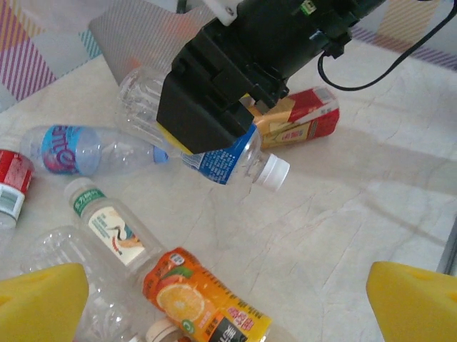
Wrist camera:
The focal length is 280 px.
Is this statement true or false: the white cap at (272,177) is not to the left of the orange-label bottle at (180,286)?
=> true
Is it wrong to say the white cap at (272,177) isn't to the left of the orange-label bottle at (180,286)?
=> no
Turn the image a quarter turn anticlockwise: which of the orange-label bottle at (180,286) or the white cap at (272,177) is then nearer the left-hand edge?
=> the white cap
